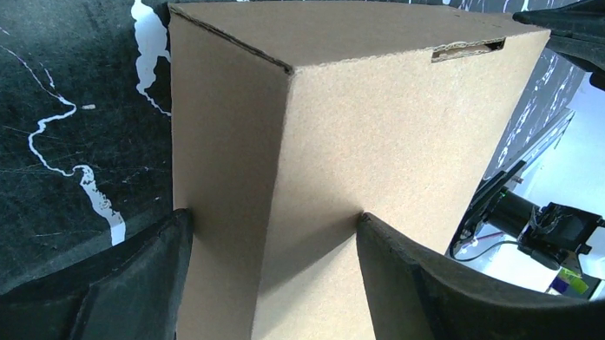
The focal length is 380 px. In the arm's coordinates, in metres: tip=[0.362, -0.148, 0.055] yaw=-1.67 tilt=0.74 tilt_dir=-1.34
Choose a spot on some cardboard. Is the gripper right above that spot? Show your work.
Cardboard: pixel (345, 99)
Spot straight below the gripper: (272, 217)
Error right in the image: about 0.004 m
Error up in the image: about 0.060 m
Image right, in the arm's axes = (cos(yaw), sin(yaw)) = (cos(-1.67), sin(-1.67)) = (-0.099, -0.995)
Image up, in the arm's axes = (-sin(yaw), cos(yaw)) = (0.995, -0.099)
Move = error right * image right + error up * image up = 0.004 * (-0.099, -0.995) + 0.060 * (0.995, -0.099) = (0.059, -0.010) m
New position = tip + move = (0.362, -0.148) + (0.059, -0.010) = (0.421, -0.158) m
Distance to move = sqrt(0.059^2 + (-0.010)^2) = 0.060 m
Lined up (within 0.02 m)? 0.060 >= 0.02, so no
